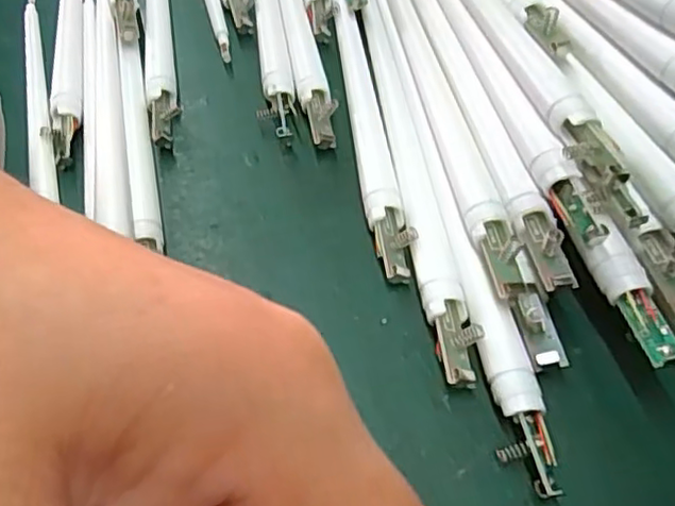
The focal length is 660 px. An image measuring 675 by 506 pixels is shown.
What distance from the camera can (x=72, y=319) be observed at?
78 mm

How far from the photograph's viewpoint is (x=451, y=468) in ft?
0.589

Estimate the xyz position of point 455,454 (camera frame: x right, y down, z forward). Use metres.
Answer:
(0.028, 0.049, 0.181)

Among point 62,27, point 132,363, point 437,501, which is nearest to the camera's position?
point 132,363

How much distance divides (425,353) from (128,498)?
0.123 metres

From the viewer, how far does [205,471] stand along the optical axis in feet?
0.262

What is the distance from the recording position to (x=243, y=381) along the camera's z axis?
3.25 inches

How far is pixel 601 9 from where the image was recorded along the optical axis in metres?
0.212

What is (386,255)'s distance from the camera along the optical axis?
0.204 metres

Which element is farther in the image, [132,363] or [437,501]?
[437,501]

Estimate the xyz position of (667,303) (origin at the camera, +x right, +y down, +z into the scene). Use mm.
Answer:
(83, 11, 190)

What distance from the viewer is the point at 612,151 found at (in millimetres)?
187

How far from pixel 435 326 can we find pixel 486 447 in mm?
32

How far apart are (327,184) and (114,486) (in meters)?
0.152

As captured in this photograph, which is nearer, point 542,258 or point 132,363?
point 132,363

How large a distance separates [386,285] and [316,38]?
0.107 m

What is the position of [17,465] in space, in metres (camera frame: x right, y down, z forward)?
(-0.035, 0.023, 0.072)

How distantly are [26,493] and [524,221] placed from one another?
156 millimetres

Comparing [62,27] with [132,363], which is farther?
[62,27]

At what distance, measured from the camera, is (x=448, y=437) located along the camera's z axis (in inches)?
7.24

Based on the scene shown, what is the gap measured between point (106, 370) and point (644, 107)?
0.585 ft

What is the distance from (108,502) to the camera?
8.2 cm

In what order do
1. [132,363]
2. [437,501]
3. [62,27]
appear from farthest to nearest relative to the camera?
[62,27] > [437,501] > [132,363]
